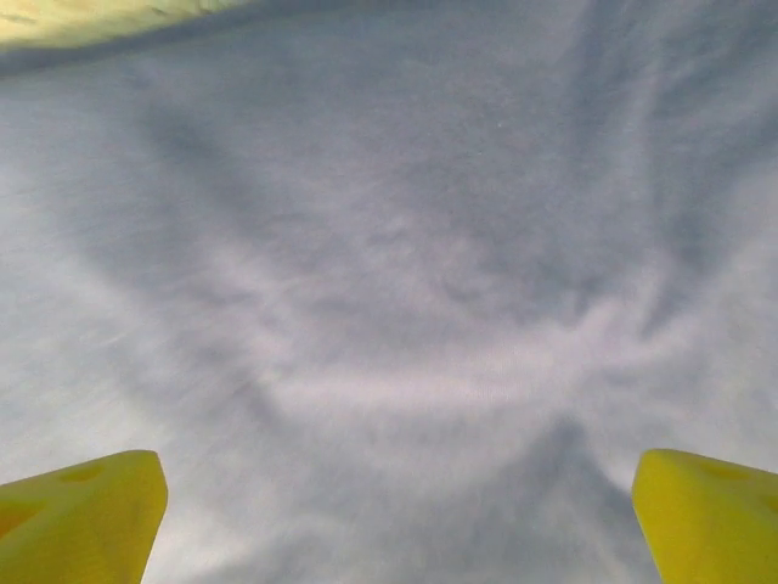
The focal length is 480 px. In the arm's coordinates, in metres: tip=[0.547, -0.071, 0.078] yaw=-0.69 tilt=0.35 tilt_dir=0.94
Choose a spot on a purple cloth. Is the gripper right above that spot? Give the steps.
Purple cloth: at (389, 304)
Going straight down, the gripper lands at: (400, 382)
Offset right in the image ≈ -0.003 m
Offset up in the image ≈ 0.026 m
Image right, in the arm's axes = (cos(yaw), sin(yaw)) = (cos(-0.69), sin(-0.69)) = (0.771, -0.637)
Image up, in the arm's axes = (-sin(yaw), cos(yaw)) = (0.637, 0.771)
Move = offset right × image right + offset up × image up = -0.003 × (0.771, -0.637) + 0.026 × (0.637, 0.771) = (0.014, 0.022) m
New position = tip + move = (0.547, -0.071) + (0.014, 0.022) = (0.561, -0.049) m
Distance to move = √(0.014² + 0.022²) = 0.026 m
Lined up (within 0.02 m)? 0.026 ≥ 0.02, so no
